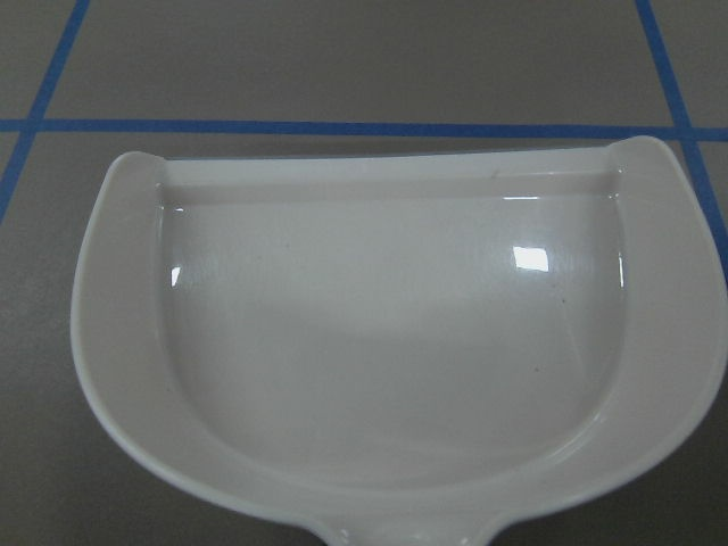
What is the depth value of the spot at (424, 99)?
[a] 145.8cm
[b] 15.5cm
[c] 32.7cm
[d] 69.1cm
Answer: c
What is the depth value of the spot at (447, 84)?
[a] 21.0cm
[b] 13.3cm
[c] 33.3cm
Answer: c
What is the depth value of the spot at (469, 315)?
[a] 13.5cm
[b] 43.5cm
[c] 24.3cm
Answer: c
